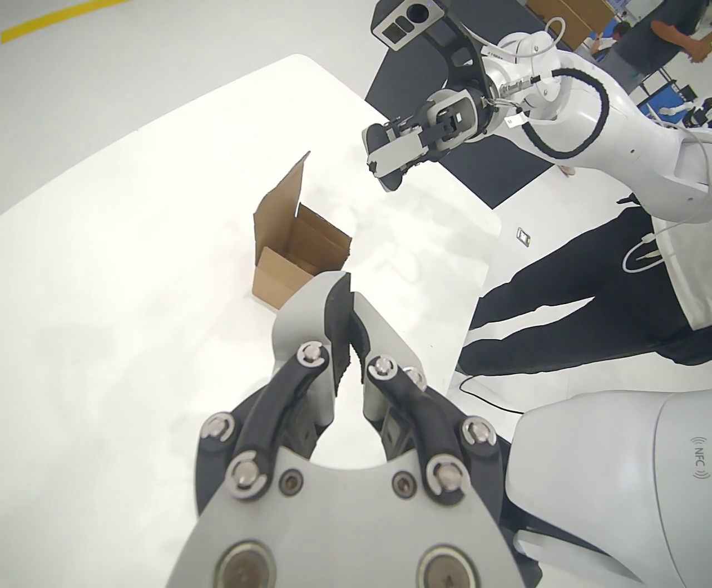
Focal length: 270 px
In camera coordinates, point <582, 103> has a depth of 27cm.
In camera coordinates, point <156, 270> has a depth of 31cm.
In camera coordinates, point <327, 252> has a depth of 33cm.
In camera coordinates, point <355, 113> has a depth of 54cm.
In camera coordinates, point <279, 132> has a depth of 45cm.
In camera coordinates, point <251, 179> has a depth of 40cm.
